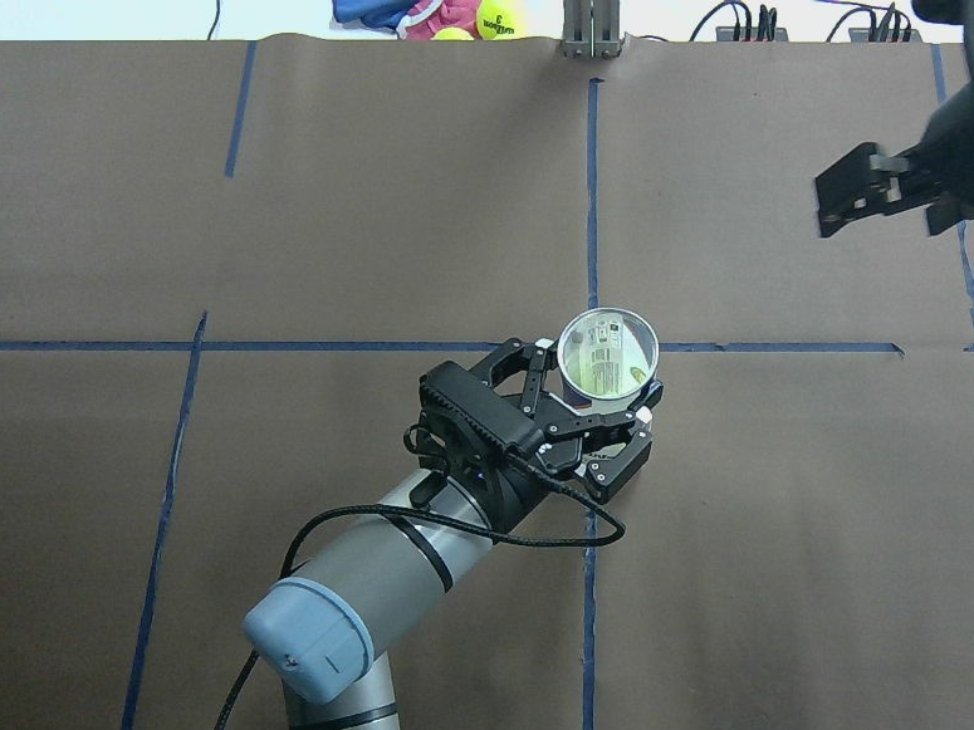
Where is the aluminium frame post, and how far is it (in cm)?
(591, 30), 99.2 cm
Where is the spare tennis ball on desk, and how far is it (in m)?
(494, 19), 1.123 m
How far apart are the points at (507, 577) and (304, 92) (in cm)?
61.8
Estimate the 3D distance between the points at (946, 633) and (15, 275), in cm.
100.3
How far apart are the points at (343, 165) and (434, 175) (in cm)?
10.2
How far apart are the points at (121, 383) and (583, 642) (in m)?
0.534
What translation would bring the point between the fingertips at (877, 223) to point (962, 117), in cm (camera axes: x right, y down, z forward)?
0.1, -2.0, -15.7
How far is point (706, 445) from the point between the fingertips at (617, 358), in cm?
20.3
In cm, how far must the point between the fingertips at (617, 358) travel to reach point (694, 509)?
20.8
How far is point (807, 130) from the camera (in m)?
0.994
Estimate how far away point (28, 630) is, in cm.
78.9
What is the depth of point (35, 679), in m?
0.772
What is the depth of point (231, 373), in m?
0.885
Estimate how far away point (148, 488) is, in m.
0.833
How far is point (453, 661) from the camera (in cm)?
78.7
